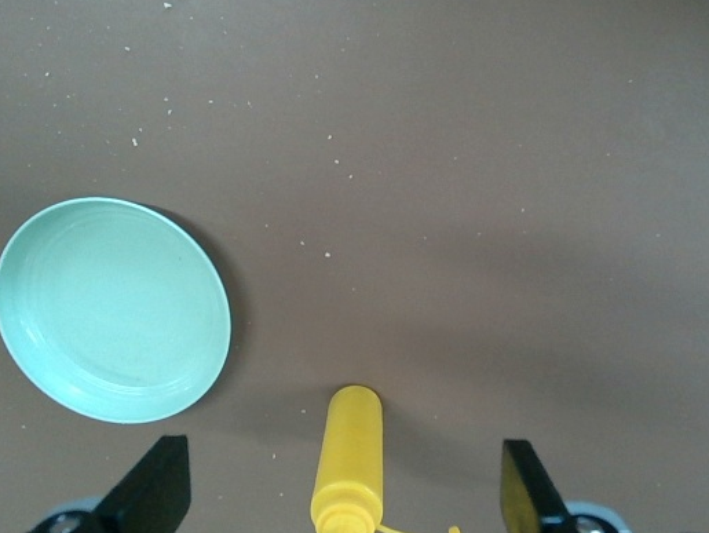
Question: The surface at (479, 285) and the surface at (307, 481): which is further from the camera?
Answer: the surface at (307, 481)

Question: Q: distance between the surface at (665, 112) and the surface at (307, 481)? [centimetres]
Answer: about 44.6 centimeters

Question: What is the depth value of the surface at (555, 482)? [centimetres]
Answer: about 48.6 centimeters

Question: Work out whether the surface at (665, 112) or the surface at (644, 529) is the more distant one.
Answer: the surface at (644, 529)

Question: What's the range from the camera to the surface at (176, 245)? [centimetres]
Answer: about 44.9 centimeters

Question: Let me know the depth of the surface at (664, 507). [centimetres]
Answer: about 48.4 centimeters

